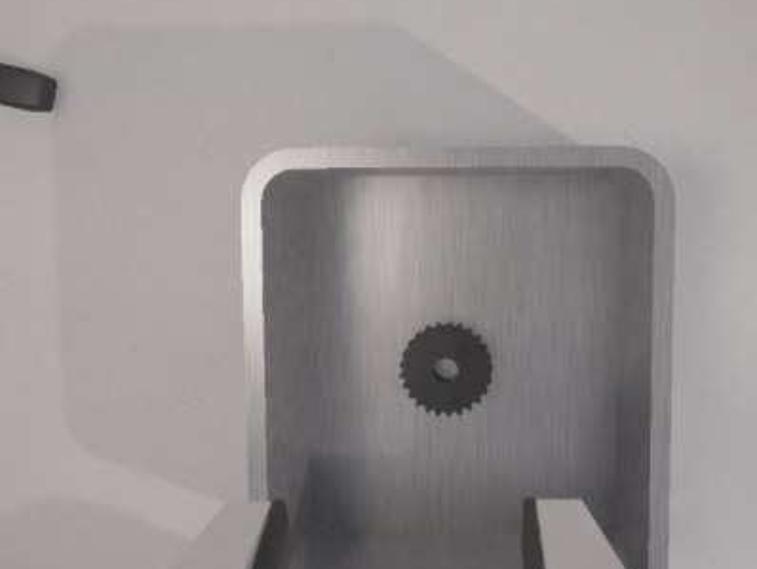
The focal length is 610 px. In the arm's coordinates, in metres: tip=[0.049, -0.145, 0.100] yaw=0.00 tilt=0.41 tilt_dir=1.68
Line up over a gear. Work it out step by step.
Gear: pixel (436, 385)
Where the gripper would land: (447, 360)
Offset right in the picture ≈ -0.004 m
Offset up in the picture ≈ -0.007 m
Picture right, in the arm's axes = (cos(yaw), sin(yaw)) = (cos(0.00), sin(0.00)) = (1.000, 0.000)
Picture up, in the arm's axes = (-sin(yaw), cos(yaw)) = (0.000, 1.000)
Move = offset right × picture right + offset up × picture up = -0.004 × (1.000, 0.000) + (-0.007) × (0.000, 1.000) = (-0.004, -0.007) m
Target = tip + move = (0.049, -0.145) + (-0.004, -0.007) = (0.045, -0.152) m
Length of the move = √((-0.004)² + (-0.007)²) = 0.008 m
Lined up before the move (within 0.02 m)? 0.008 < 0.02, so yes
